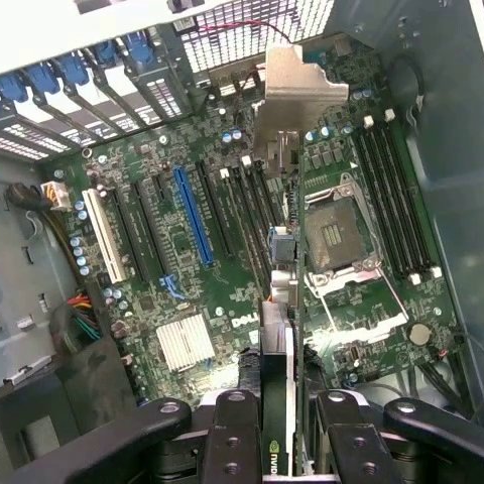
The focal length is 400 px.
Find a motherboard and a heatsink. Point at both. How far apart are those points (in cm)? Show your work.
Motherboard: pixel (155, 292), depth ~ 36.4 cm
Heatsink: pixel (186, 342), depth ~ 35.9 cm
Gap in the image plane ~ 5.3 cm
Depth gap = 36.4 - 35.9 = 0.5 cm
Total distance = sqrt(gap in the image plane**2 + depth gap**2) = sqrt(5.3**2 + 0.5**2) = 5.3 cm
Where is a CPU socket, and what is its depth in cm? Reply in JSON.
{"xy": [337, 232], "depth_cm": 36.6}
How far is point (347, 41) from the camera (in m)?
0.335
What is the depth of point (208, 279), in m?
0.365
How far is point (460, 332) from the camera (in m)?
0.366
